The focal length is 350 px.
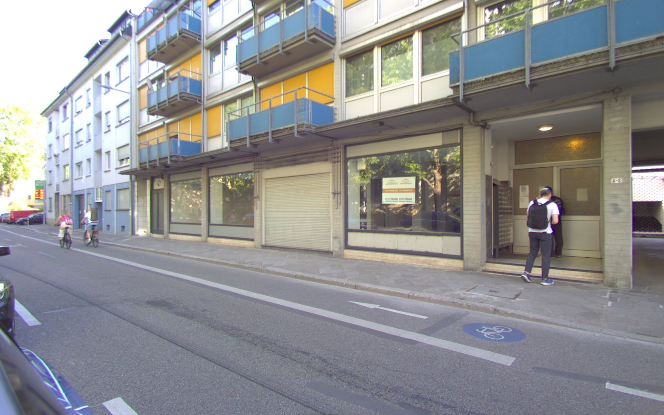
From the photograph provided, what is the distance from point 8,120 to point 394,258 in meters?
103

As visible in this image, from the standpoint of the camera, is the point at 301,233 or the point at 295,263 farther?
the point at 301,233

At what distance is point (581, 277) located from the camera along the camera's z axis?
677 cm

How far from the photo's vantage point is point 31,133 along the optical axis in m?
78.4

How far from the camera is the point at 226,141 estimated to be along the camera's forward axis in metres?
12.0

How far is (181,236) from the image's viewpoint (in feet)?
57.4

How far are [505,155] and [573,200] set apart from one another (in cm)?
195

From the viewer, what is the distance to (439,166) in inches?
592

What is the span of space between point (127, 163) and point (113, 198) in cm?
289

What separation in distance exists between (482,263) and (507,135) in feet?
12.2

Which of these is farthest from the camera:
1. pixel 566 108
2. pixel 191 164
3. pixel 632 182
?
pixel 191 164

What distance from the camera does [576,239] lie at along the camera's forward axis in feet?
28.3

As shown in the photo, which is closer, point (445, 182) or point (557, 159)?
point (557, 159)

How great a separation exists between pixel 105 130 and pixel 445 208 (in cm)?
2426

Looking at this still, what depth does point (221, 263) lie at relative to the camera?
1057cm

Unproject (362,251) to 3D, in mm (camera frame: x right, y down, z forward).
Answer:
(1031, 1264, 10009)

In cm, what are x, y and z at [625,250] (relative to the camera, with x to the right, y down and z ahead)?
(530, 76, 613)

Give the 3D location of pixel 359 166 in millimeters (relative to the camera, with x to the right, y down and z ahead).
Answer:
(981, -1175, 10514)

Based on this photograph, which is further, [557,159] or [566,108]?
[557,159]

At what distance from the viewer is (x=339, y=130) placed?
9.49 meters

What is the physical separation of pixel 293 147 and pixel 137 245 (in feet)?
32.1

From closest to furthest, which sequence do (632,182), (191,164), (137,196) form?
(632,182) < (191,164) < (137,196)

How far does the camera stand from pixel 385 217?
20.6m
